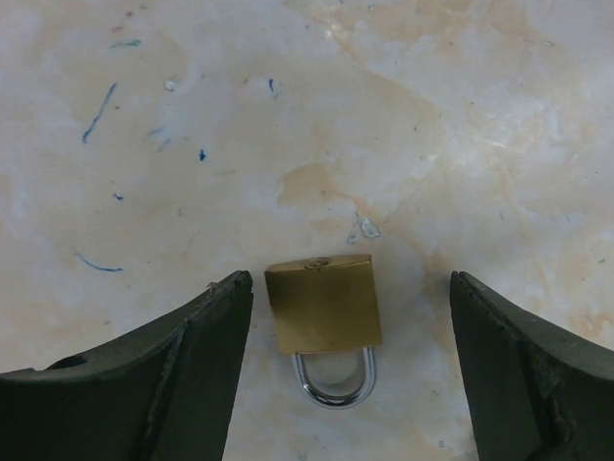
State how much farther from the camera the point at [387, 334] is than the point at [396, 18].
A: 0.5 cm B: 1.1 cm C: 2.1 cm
C: 2.1 cm

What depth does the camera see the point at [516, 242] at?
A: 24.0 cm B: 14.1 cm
B: 14.1 cm

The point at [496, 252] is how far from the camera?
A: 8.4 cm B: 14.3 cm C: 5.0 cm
B: 14.3 cm

